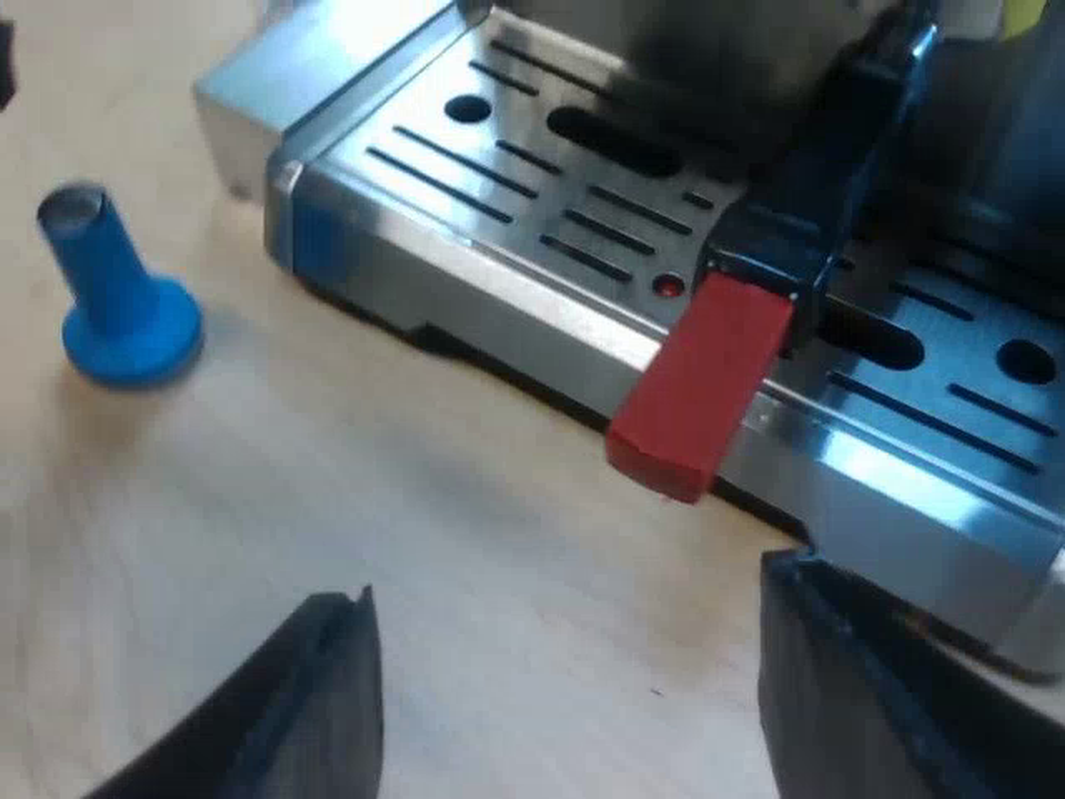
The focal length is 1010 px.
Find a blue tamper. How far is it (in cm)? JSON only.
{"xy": [120, 300], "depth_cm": 36.8}
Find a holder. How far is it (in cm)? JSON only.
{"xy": [782, 250], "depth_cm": 21.0}
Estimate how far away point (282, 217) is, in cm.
38.8
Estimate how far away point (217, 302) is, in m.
0.42
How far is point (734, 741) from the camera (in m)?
0.31
